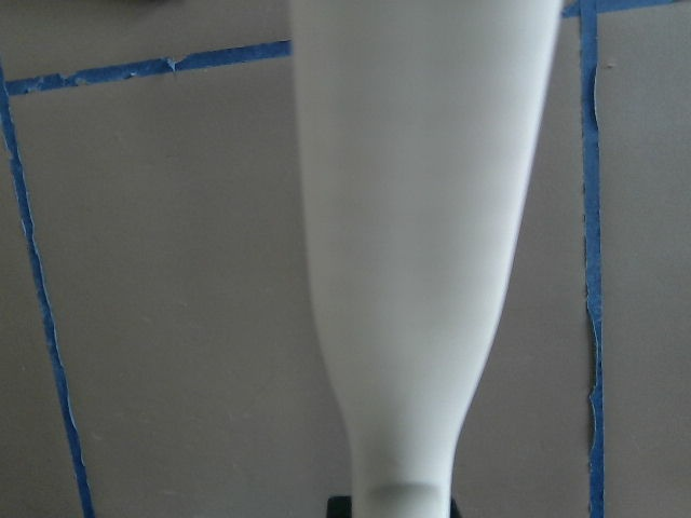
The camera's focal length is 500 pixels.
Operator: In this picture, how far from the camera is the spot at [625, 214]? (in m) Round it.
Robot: about 0.33 m
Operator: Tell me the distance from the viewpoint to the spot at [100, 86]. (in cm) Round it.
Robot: about 34 cm
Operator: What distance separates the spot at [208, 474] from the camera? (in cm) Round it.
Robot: about 39 cm
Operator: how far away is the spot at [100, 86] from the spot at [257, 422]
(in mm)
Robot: about 266 mm
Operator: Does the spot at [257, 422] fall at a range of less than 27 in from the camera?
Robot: yes
